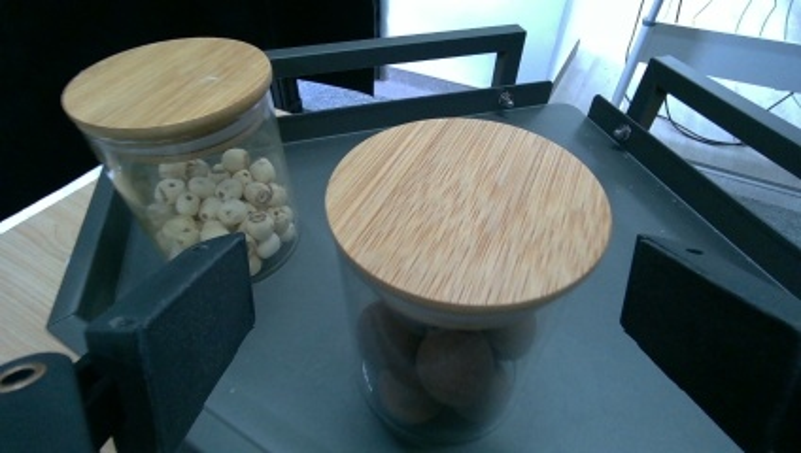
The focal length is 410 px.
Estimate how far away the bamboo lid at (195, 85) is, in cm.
11.9
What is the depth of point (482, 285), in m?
0.074
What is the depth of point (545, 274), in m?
0.076
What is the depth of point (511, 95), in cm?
26.6
